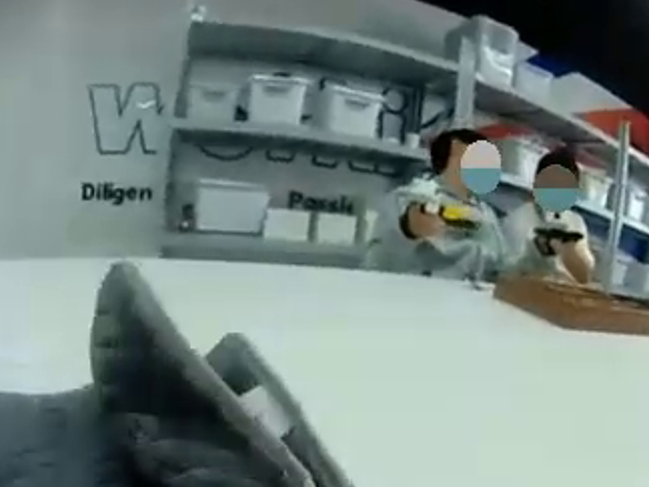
Operator: depth of the wicker tray at [577, 303]
Give it in meters.
Robot: 0.67 m
Operator: I'd like the distance from the camera to pixel [549, 353]. Give it in meters.
Robot: 0.49 m
Operator: At what distance from the camera does pixel [465, 325] appear in meters?
Robot: 0.59 m
Operator: Identify the one closer to the camera: pixel [61, 263] or pixel [587, 65].
Robot: pixel [61, 263]
Operator: Estimate the distance from the camera to pixel [49, 203]. Give it in meters.
Robot: 2.20 m
Operator: How far apart are pixel [587, 65] and the wicker tray at [577, 303] in real space, point to point in meters?
Robot: 3.73 m
